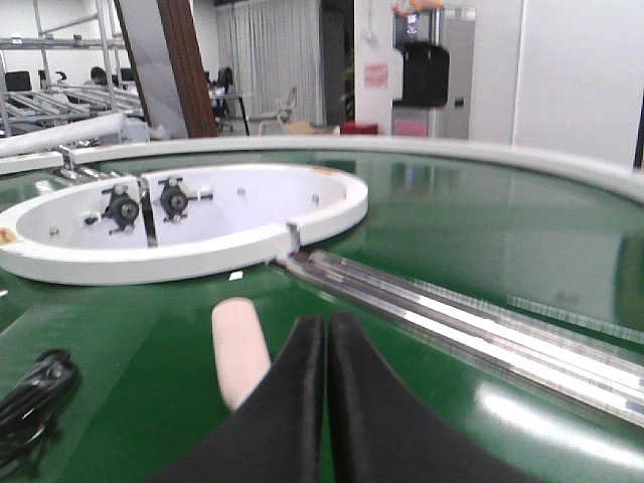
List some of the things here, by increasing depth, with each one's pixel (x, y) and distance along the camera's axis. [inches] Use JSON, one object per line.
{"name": "pale pink oblong object", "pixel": [242, 357], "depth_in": 14.0}
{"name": "black cable bundle", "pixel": [27, 418], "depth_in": 14.7}
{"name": "metal rail", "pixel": [608, 378], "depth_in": 16.2}
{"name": "black round knob", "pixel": [128, 210], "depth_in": 40.9}
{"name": "black round knob", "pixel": [173, 200], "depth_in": 43.7}

